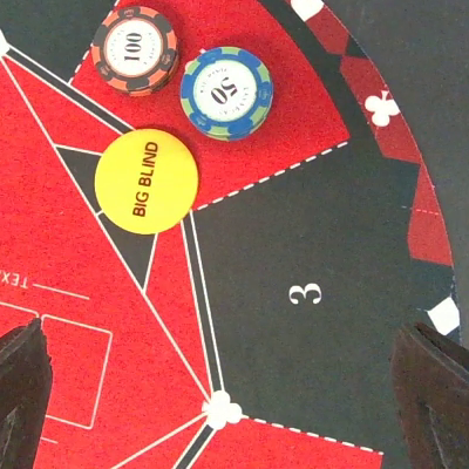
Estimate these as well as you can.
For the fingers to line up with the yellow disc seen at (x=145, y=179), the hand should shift 3.3 centimeters left.
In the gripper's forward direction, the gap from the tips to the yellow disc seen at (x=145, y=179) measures 11.9 centimeters.
